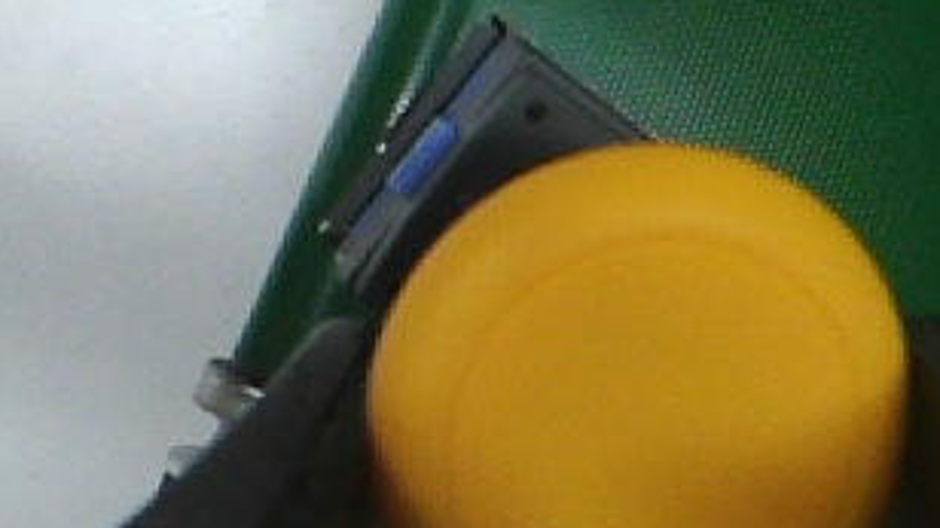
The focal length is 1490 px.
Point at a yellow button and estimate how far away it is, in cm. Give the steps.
Location: (636, 395)
Opposite edges: (370, 418), (901, 418)
Apparent size = 901 - 370 = 531 px
Actual size ~ 3.9 cm
Distance = focal length * actual size / apparent size = 1490 * 3.9 / 531 = 10.9 cm
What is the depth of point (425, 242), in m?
0.143
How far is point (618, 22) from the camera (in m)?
0.188
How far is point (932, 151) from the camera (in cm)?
19.8
